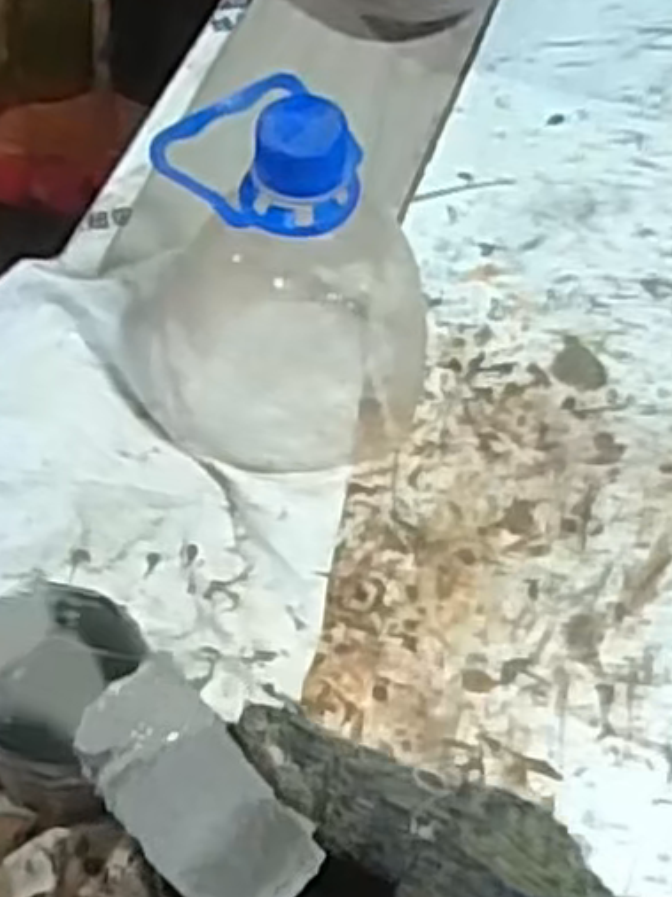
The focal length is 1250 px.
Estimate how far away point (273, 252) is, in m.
0.400
